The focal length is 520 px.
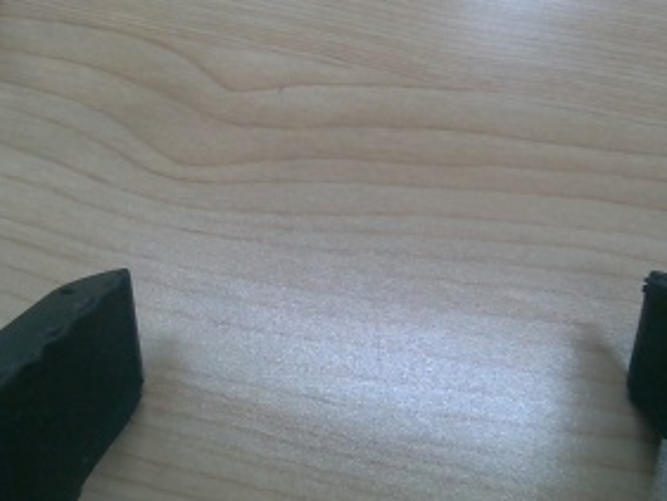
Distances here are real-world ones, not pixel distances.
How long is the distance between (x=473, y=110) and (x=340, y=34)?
1.69 inches

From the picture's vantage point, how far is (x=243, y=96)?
0.438ft

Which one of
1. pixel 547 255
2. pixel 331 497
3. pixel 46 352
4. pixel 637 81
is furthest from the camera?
pixel 637 81

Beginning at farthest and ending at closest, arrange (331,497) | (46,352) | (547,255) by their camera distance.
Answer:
(547,255)
(331,497)
(46,352)

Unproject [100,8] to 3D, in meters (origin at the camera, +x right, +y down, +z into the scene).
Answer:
(-0.066, -0.069, 0.148)

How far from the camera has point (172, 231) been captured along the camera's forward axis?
0.382 feet

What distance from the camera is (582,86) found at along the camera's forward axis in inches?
5.34

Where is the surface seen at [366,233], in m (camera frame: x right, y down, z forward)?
(0.008, -0.004, 0.116)

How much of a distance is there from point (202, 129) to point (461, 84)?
68 mm

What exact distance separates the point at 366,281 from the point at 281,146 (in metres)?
0.04

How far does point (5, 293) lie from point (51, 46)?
7.2 cm

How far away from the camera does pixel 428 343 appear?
105 mm

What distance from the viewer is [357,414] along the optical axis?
0.10m

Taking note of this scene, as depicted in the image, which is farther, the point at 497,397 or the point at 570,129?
the point at 570,129

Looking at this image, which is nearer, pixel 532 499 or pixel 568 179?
pixel 532 499

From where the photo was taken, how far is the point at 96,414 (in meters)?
0.07

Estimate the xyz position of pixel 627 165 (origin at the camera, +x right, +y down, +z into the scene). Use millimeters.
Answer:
(72, -21, 125)

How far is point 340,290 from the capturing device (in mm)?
110

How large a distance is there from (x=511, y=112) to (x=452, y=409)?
0.08 meters

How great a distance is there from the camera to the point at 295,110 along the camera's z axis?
0.13 m

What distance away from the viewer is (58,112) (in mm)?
131

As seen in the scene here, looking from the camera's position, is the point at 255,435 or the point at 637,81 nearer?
the point at 255,435

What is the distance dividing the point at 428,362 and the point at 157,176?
2.95 inches
